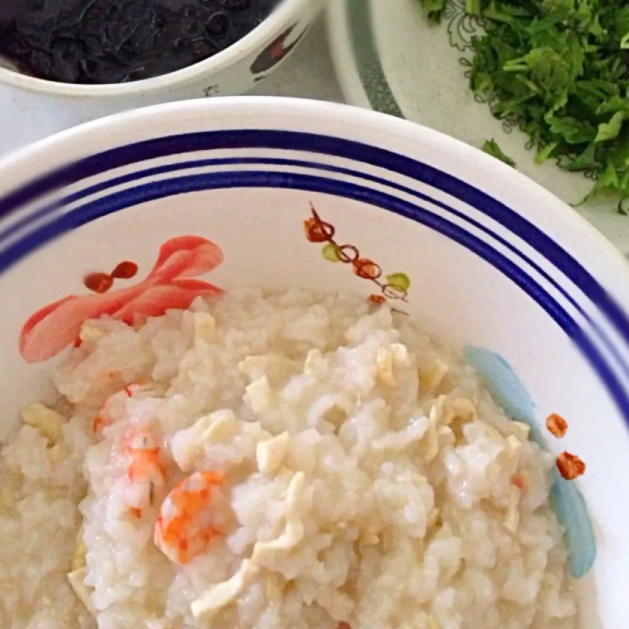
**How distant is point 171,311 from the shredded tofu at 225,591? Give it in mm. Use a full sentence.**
A string stretched from the shredded tofu at 225,591 to point 171,311 would measure 70 mm.

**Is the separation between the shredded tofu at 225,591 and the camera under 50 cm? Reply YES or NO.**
YES

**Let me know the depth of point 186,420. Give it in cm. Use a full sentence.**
From where the picture was taken, point 186,420 is about 33.1 cm away.

